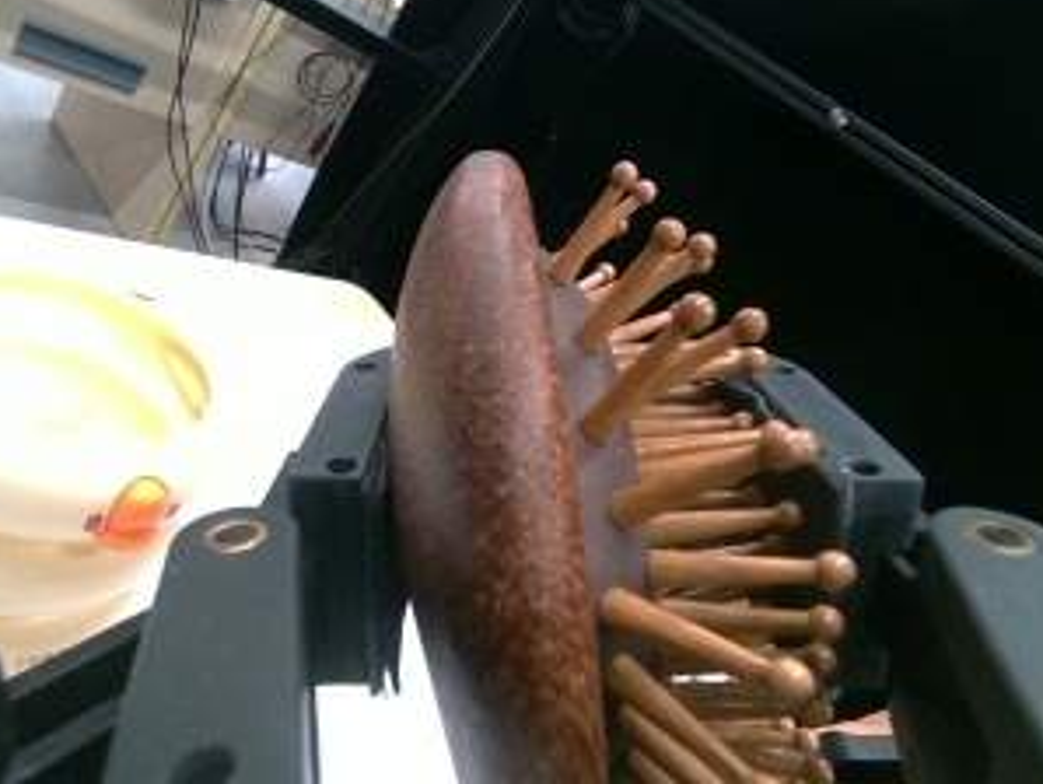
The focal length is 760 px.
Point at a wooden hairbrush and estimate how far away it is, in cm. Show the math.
Pixel: (624, 666)
Edges: (394, 469), (803, 463)
Span in the image = sqrt((803 - 394)^2 + (469 - 463)^2) = 409 px
True span: about 4.5 cm
Depth = focal length * true span / span in the image = 760 * 4.5 / 409 = 8.4 cm
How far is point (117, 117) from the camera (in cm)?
171.9
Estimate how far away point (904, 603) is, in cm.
7.6
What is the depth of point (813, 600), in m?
0.081
